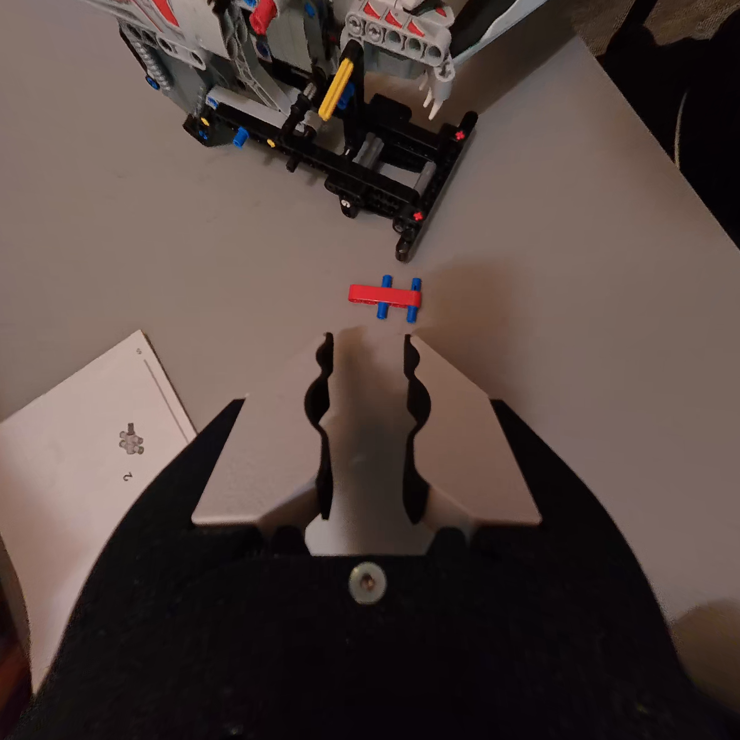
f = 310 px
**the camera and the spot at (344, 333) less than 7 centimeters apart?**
No.

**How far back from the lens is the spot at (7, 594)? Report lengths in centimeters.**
17.3 centimeters.

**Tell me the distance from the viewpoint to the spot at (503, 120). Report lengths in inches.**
7.0 inches.

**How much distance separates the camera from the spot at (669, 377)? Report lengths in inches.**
6.0 inches.

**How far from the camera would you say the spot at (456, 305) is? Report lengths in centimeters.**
16.8 centimeters.

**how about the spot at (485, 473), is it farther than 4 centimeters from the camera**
Yes.

